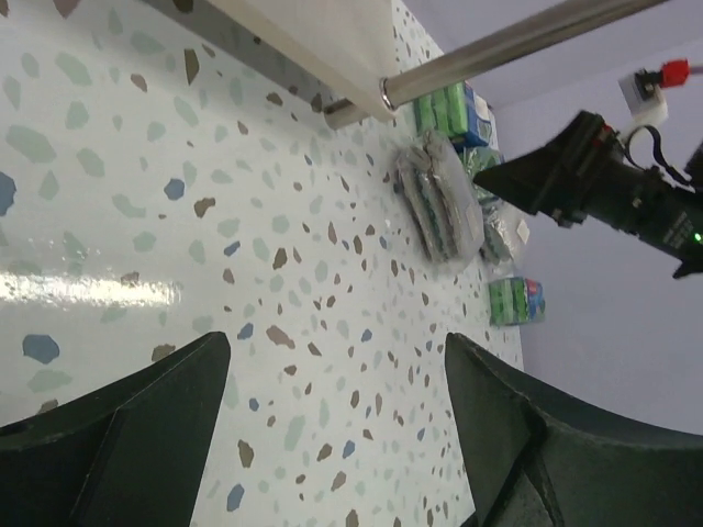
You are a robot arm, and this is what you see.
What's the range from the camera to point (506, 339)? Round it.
31 in

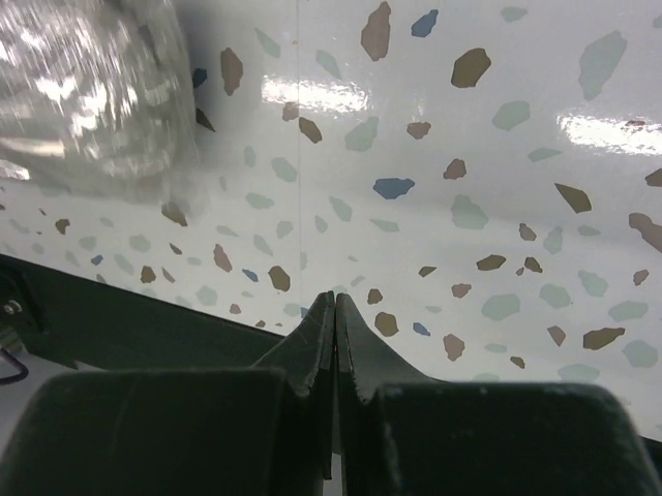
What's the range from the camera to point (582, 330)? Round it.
8 in

